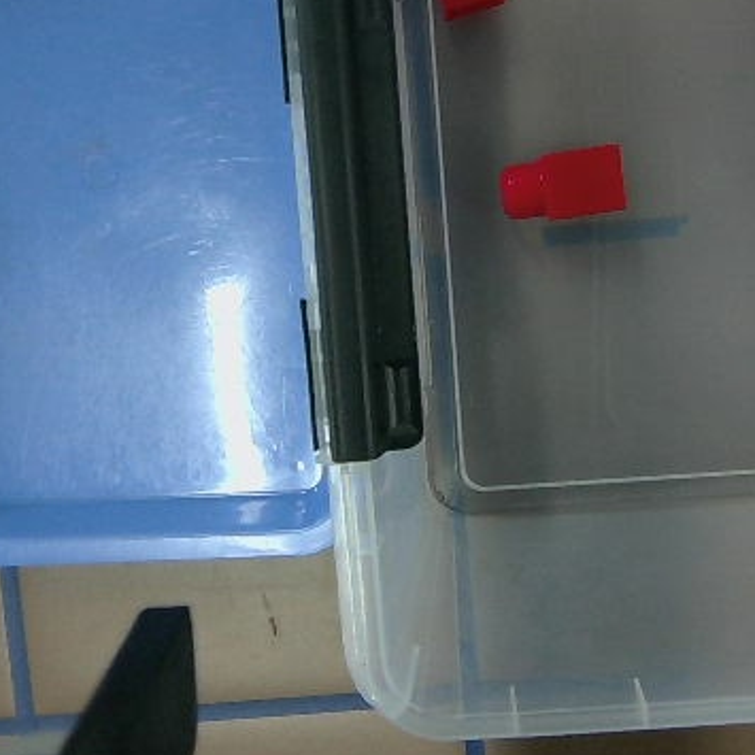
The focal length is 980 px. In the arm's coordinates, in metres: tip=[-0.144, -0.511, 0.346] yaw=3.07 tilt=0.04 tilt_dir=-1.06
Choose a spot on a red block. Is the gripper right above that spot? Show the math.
Red block: at (568, 183)
Spot straight below the gripper: (465, 325)
Error right in the picture ≈ 0.049 m
Error up in the picture ≈ 0.072 m
Picture right, in the arm's axes = (cos(yaw), sin(yaw)) = (cos(3.07), sin(3.07)) = (-0.997, 0.072)
Picture up, in the arm's axes = (-sin(yaw), cos(yaw)) = (-0.072, -0.997)
Move = error right × picture right + error up × picture up = 0.049 × (-0.997, 0.072) + 0.072 × (-0.072, -0.997) = (-0.054, -0.068) m
New position = tip + move = (-0.144, -0.511) + (-0.054, -0.068) = (-0.198, -0.579) m
Length of the move = √((-0.054)² + (-0.068)²) = 0.087 m
Lined up (within 0.02 m)? 0.087 ≥ 0.02, so no
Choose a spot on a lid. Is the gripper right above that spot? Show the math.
Lid: at (52, 118)
Spot straight below the gripper: (465, 325)
Error right in the picture ≈ -0.210 m
Error up in the picture ≈ 0.109 m
Picture right, in the arm's axes = (cos(yaw), sin(yaw)) = (cos(3.07), sin(3.07)) = (-0.997, 0.072)
Picture up, in the arm's axes = (-sin(yaw), cos(yaw)) = (-0.072, -0.997)
Move = error right × picture right + error up × picture up = -0.210 × (-0.997, 0.072) + 0.109 × (-0.072, -0.997) = (0.202, -0.124) m
New position = tip + move = (-0.144, -0.511) + (0.202, -0.124) = (0.058, -0.635) m
Length of the move = √(0.202² + (-0.124)²) = 0.237 m
Lined up (within 0.02 m)? 0.237 ≥ 0.02, so no
